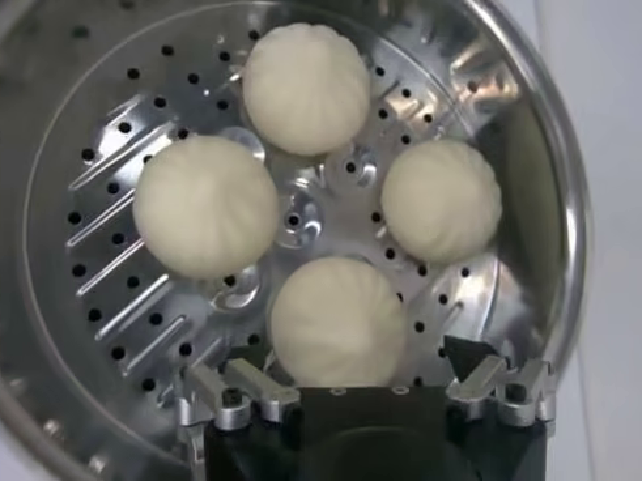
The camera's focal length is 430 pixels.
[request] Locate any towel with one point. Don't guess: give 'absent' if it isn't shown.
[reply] absent
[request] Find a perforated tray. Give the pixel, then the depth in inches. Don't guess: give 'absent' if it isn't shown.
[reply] (114,327), 9.0 inches
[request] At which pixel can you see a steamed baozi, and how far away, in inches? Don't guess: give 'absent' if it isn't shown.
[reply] (306,86), 9.0 inches
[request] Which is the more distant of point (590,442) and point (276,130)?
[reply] Point (590,442).
